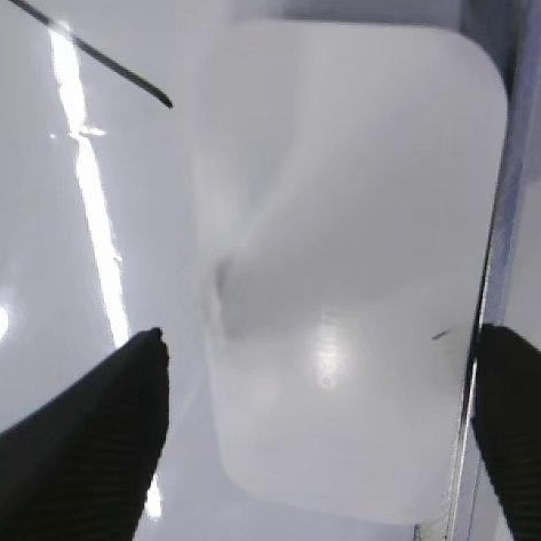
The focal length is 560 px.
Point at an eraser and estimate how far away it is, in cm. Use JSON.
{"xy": [343, 255], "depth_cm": 11.8}
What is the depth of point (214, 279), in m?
0.13
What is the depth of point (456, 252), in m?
0.11
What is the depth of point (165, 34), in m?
0.14
